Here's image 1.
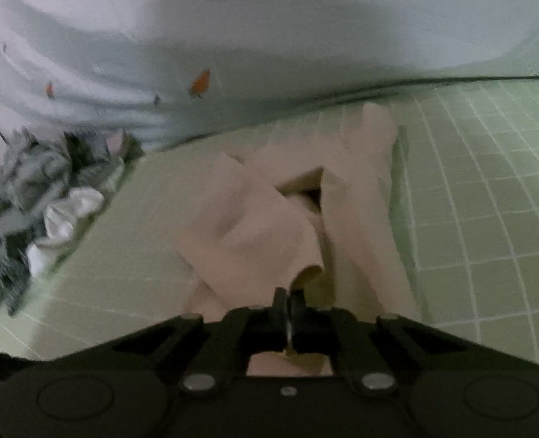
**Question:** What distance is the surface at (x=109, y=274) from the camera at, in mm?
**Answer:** 358 millimeters

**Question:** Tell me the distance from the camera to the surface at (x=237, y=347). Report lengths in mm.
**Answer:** 72 millimeters

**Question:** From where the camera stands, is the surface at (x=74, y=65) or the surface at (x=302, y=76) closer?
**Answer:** The surface at (x=302, y=76)

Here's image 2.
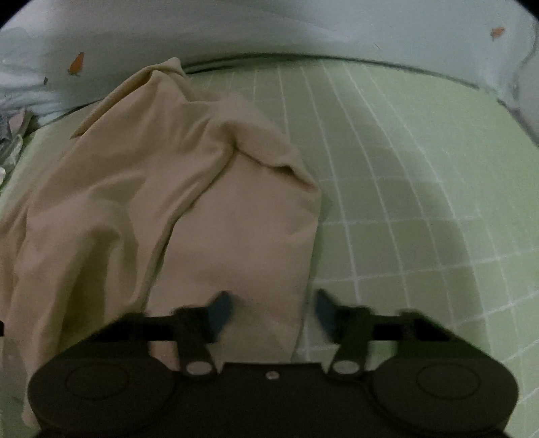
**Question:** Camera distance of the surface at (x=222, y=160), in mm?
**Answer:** 222 millimeters

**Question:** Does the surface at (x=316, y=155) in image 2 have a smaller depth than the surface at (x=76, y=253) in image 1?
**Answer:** Yes

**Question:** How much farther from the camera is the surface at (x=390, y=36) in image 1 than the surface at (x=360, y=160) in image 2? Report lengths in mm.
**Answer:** 124 millimeters

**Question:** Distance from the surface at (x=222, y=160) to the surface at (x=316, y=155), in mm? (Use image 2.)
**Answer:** 94 millimeters

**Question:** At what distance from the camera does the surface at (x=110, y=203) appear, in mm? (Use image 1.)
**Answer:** 560 millimeters

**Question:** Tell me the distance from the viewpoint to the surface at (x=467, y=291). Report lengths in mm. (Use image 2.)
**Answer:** 160 millimeters

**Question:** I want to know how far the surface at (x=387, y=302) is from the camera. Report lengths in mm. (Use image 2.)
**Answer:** 164 millimeters

